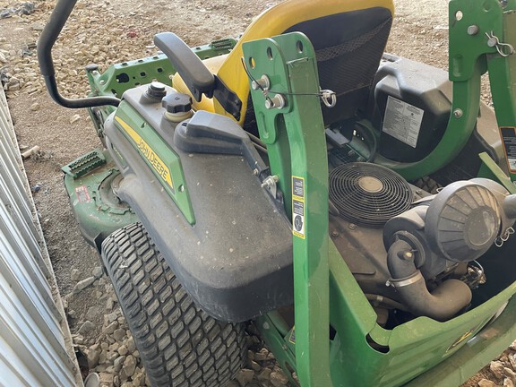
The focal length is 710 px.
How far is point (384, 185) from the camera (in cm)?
253.5
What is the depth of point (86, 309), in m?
3.220
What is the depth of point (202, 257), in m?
2.133
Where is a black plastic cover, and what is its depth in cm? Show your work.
Position in the image: (222, 226)
Edge pixels: (124, 95), (274, 308)
Size in the image = sqrt((274 - 124)**2 + (308 - 95)**2) = 261 px
True size ~ 80.0 cm
Distance = focal length * true size / size in the image = 710 * 80.0 / 261 = 217.6 cm
